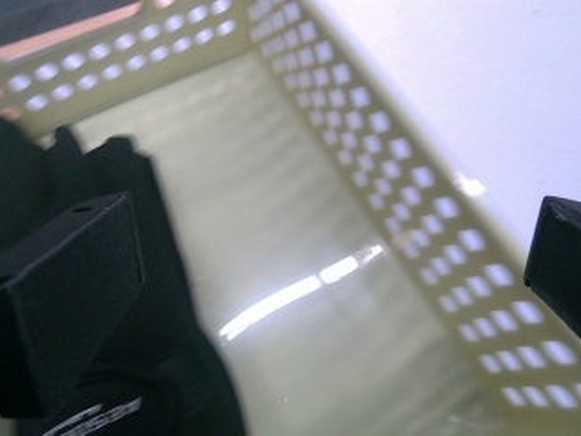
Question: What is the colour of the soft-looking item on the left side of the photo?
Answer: Black or very dark

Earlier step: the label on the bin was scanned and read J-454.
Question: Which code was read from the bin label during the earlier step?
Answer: The code read from the bin label was J-454.

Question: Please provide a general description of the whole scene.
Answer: The view looks down into a plastic basket with rows of holes in its sides and a glossy base that reflects a bright streak of light. A dark, soft-looking item lies along the left side, and two dark gripper fingers enter from the left and right edges. A pale surface is visible beyond the basket at the upper right.

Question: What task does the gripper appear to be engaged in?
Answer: The gripper appears to be positioned over a container, possibly to pick up or put down a fabric item.

Question: Need depth of the spot at x=160, y=304 from the camera. Measure in mm.
Answer: About 168 millimeters

